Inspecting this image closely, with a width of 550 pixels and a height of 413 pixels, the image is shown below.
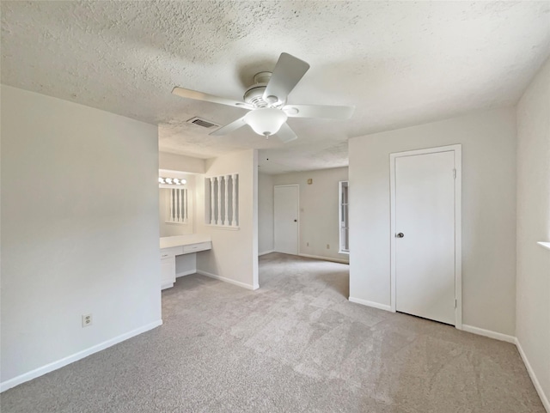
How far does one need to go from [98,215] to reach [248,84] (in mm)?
1832

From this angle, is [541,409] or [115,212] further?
[115,212]

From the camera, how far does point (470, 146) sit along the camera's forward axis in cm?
241

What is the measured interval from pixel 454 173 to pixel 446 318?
1592 mm

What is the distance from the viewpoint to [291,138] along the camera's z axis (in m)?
2.01

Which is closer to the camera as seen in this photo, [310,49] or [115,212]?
[310,49]

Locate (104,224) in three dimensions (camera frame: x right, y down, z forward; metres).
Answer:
(-1.63, 0.17, 2.24)

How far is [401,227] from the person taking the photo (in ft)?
9.27

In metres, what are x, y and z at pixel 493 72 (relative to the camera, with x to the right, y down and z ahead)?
(1.51, -0.93, 1.62)

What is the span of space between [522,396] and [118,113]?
4002mm

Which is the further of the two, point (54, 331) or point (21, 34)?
point (54, 331)

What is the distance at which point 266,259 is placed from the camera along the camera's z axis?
230 inches

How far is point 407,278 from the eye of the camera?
9.16 ft

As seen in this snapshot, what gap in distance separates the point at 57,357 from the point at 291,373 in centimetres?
196

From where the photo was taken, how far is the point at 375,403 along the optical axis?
158cm

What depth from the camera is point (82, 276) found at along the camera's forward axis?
2105 mm

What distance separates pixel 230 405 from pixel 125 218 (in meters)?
1.91

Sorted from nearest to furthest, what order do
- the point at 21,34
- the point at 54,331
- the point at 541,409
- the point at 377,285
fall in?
the point at 21,34, the point at 541,409, the point at 54,331, the point at 377,285

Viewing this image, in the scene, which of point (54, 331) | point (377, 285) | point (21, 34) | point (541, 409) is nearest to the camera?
point (21, 34)

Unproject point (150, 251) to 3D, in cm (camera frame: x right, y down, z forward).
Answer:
(-138, 50, 260)

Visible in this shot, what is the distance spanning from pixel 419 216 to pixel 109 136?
3.41 metres

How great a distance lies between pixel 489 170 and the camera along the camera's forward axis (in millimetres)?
2320

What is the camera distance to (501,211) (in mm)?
2270
